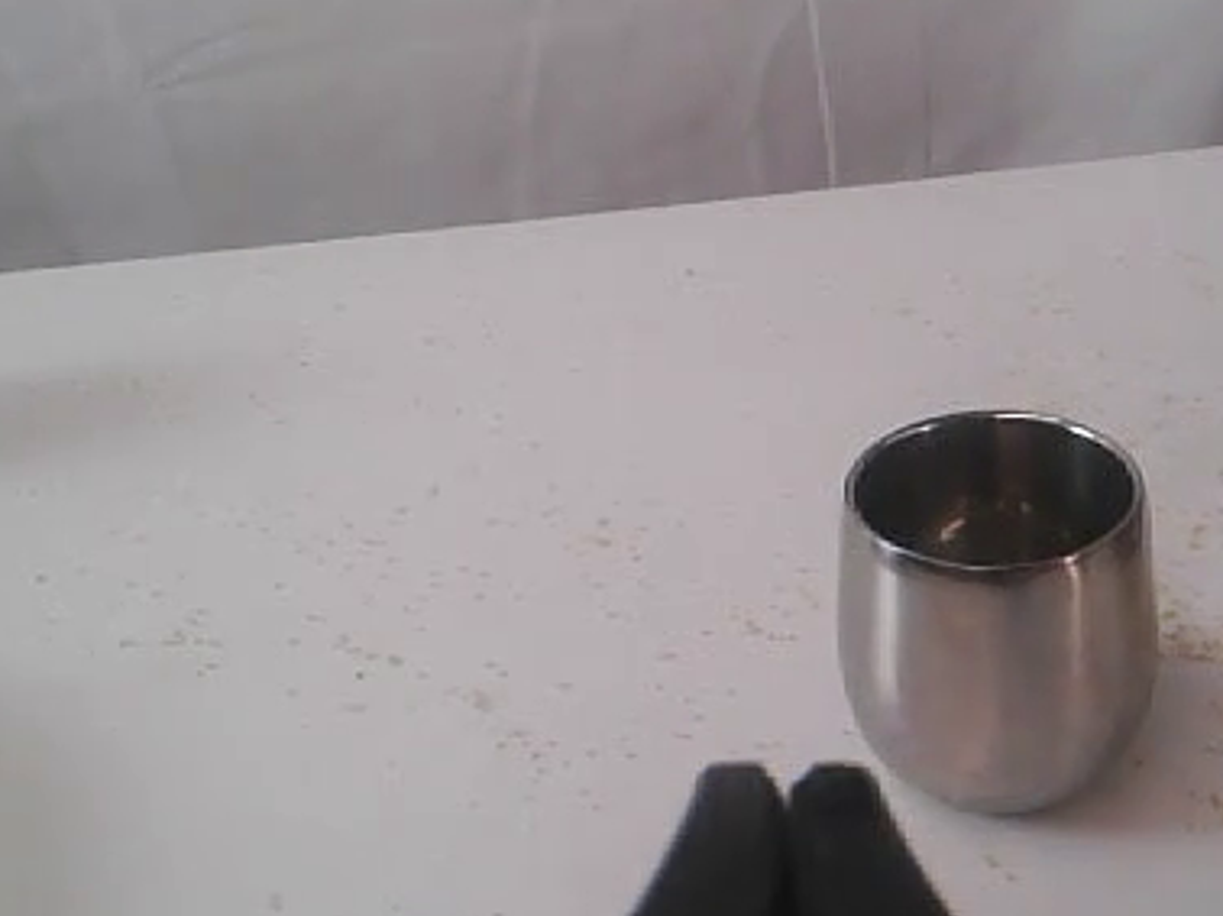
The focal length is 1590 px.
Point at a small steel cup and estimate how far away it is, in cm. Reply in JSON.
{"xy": [1001, 658], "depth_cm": 33.8}
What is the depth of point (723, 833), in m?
0.103
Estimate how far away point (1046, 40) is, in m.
0.766
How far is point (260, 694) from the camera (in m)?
0.431
